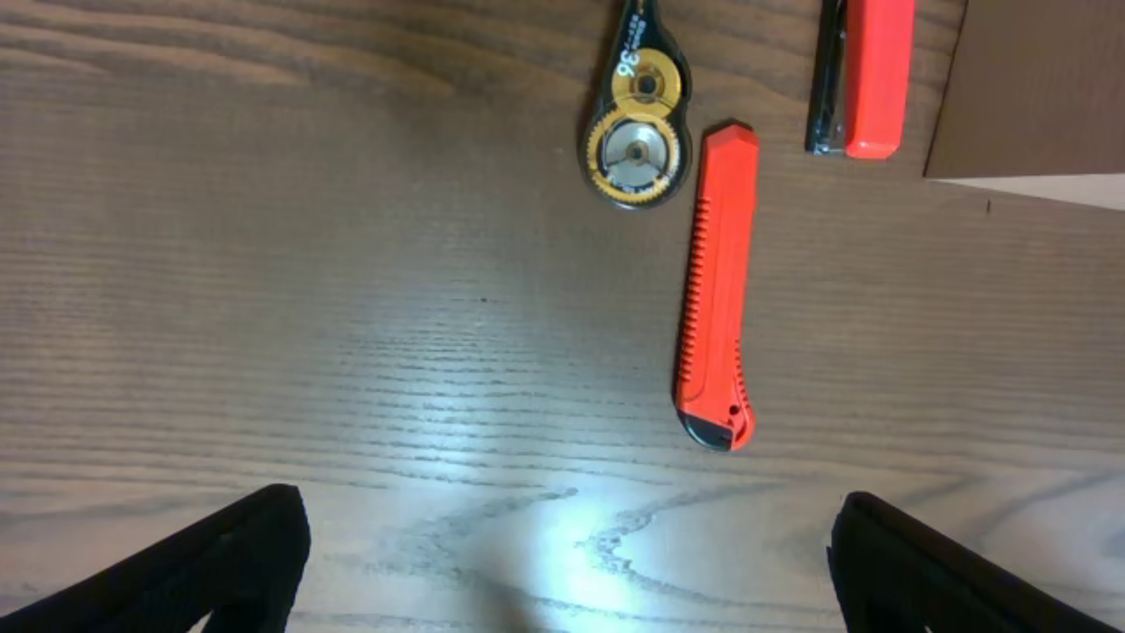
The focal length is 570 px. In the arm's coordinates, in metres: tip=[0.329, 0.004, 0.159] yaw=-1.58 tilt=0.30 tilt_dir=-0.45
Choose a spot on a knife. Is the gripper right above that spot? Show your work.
Knife: at (718, 282)
Going straight down, the gripper lands at: (516, 321)
Gap right in the image ≈ 0.090 m
Gap up in the image ≈ 0.020 m
Image right, in the arm's axes = (cos(yaw), sin(yaw)) = (cos(-1.58), sin(-1.58)) = (-0.009, -1.000)
Image up, in the arm's axes = (-sin(yaw), cos(yaw)) = (1.000, -0.009)
Move = gap right × image right + gap up × image up = 0.090 × (-0.009, -1.000) + 0.020 × (1.000, -0.009) = (0.019, -0.090) m
Goal = tip + move = (0.329, 0.004) + (0.019, -0.090) = (0.348, -0.086) m
Length of the move = √(0.019² + (-0.090)²) = 0.092 m
Lined up (within 0.02 m)? 0.092 ≥ 0.02, so no
